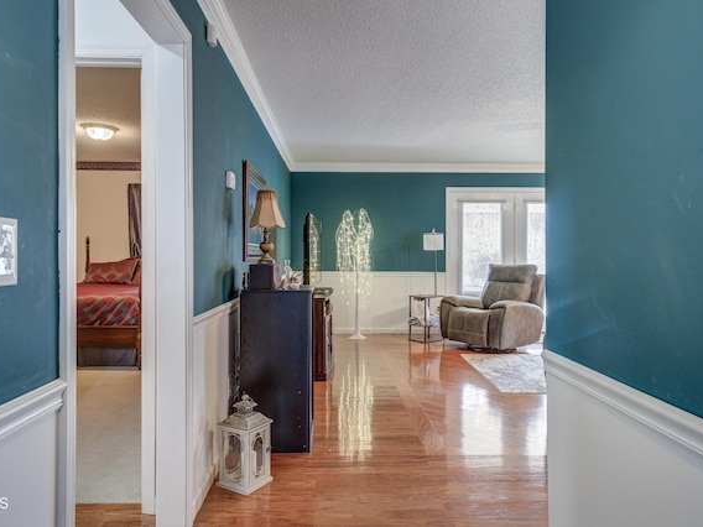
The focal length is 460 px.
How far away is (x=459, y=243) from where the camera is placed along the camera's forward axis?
7.18 meters

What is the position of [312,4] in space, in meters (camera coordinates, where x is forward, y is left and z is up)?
(2.50, 0.21, 1.41)

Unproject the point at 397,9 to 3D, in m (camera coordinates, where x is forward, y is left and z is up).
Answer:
(2.56, -0.26, 1.41)

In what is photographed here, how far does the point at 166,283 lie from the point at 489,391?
3073 mm

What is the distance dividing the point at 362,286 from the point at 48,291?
6.14 m

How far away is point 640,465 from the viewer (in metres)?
1.06

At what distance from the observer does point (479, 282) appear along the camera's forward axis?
722 cm

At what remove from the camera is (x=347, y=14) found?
8.56ft

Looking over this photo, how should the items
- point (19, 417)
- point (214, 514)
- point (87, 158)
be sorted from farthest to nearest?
point (87, 158)
point (214, 514)
point (19, 417)

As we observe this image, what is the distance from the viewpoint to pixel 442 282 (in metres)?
7.14

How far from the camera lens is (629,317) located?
109cm

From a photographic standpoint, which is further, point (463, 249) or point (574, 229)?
point (463, 249)

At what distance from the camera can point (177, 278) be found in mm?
1963

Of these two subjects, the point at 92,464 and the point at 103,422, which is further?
the point at 103,422

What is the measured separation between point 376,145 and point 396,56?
2619 mm

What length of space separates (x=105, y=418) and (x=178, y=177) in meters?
2.19

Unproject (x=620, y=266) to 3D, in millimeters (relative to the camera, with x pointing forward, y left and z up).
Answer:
(1123, -645, -7)

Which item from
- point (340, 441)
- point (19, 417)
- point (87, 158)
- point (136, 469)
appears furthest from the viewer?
point (87, 158)

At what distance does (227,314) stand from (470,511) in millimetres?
1653

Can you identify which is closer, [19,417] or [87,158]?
[19,417]

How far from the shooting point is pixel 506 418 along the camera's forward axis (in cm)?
338

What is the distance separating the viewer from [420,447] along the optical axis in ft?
9.36

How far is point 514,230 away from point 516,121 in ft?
8.77
